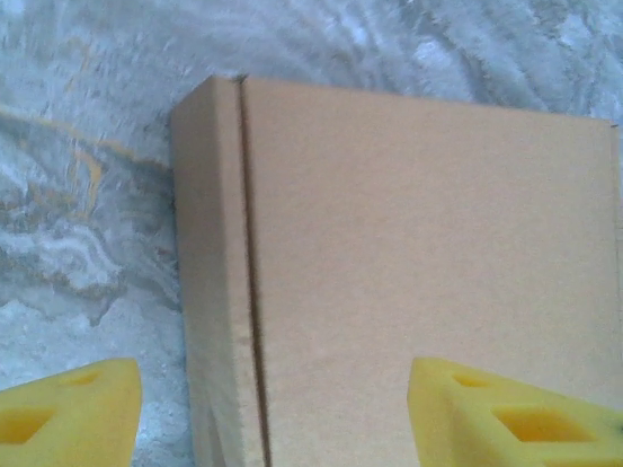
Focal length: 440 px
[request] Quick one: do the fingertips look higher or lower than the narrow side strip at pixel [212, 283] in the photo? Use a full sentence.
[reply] In the photo, the fingertips appear lower than the narrow side strip at pixel [212, 283].
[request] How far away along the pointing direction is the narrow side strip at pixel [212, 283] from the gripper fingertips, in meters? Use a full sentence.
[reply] The narrow side strip at pixel [212, 283] lies ahead of the gripper tips, along the gripper axis, by 0.055 m.
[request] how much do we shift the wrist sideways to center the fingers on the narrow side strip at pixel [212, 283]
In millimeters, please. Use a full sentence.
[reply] With respect to the gripper tips, the lateral displacement of the narrow side strip at pixel [212, 283] is 21 mm to the left.
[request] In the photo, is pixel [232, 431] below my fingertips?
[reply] Yes.
